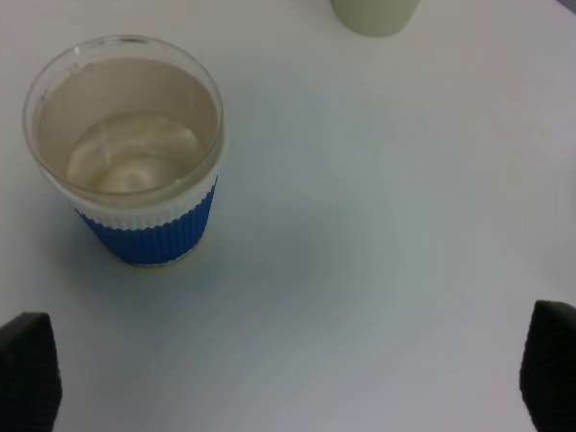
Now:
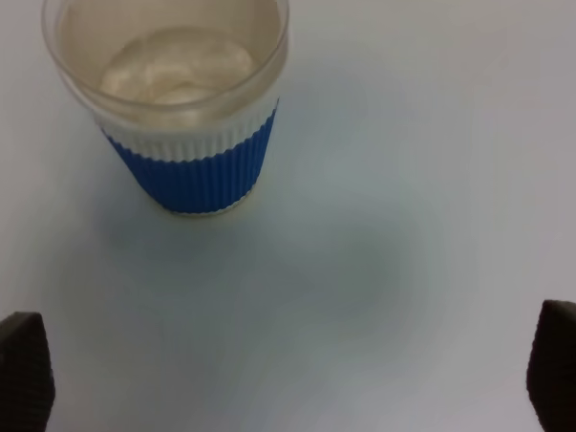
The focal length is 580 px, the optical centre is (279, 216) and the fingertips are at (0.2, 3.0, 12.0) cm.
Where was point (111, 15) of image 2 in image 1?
[79, 106]
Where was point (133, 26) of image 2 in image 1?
[94, 113]
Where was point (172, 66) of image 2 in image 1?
[128, 141]
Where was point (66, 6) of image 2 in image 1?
[41, 105]
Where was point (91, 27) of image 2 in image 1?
[61, 117]
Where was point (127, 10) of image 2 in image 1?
[93, 101]
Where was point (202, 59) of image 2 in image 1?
[154, 135]
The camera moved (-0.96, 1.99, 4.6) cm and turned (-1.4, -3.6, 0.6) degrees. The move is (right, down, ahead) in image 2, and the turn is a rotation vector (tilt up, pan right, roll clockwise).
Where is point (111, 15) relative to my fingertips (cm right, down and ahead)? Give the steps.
Same point in image 1: (79, 106)
Lens distortion: small
Without the rotation = (79, 106) rotated by (1.4, 3.6, -0.6) degrees = (117, 95)
Parallax in y = 95 - 15 = 80 px
Pixels from centre = 95 - 216 = -121 px
Depth = (focal length * move down - pixels from centre * move ahead) / parallax = (580 * 1.99 - (-121) * 4.6) / 80 = (1154.2 - (-556.6)) / 80 = 1710.8 / 80 = 21.4 cm
Right of the camera: about -6.1 cm
Down from the camera: about -7.3 cm
From the fingertips = (right, down, depth) - fingertips = (-6.1, -7.3, 21.4) - (0.2, 3.0, 12.0) = (-6.3, -10.3, 9.4) cm
Between the fingers? no
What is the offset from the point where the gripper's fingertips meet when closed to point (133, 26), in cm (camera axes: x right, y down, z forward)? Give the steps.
Same point in image 1: (94, 113)
Lens distortion: small
Without the rotation = (94, 113) rotated by (1.4, 3.6, -0.6) degrees = (132, 102)
Parallax in y = 102 - 26 = 76 px
Pixels from centre = 102 - 216 = -114 px
Depth = (focal length * move down - pixels from centre * move ahead) / parallax = (580 * 1.99 - (-114) * 4.6) / 76 = (1154.2 - (-524.4)) / 76 = 1678.6 / 76 = 22.1 cm
Right of the camera = (x - centre x) * depth / focal length = (133 - 279) * 22.1 / 580 = -5.6 cm
Down from the camera = (y - centre y) * depth / focal length = (26 - 216) * 22.1 / 580 = -7.2 cm
From the fingertips = (right, down, depth) - fingertips = (-5.6, -7.2, 22.1) - (0.2, 3.0, 12.0) = (-5.8, -10.2, 10.1) cm
Between the fingers? no
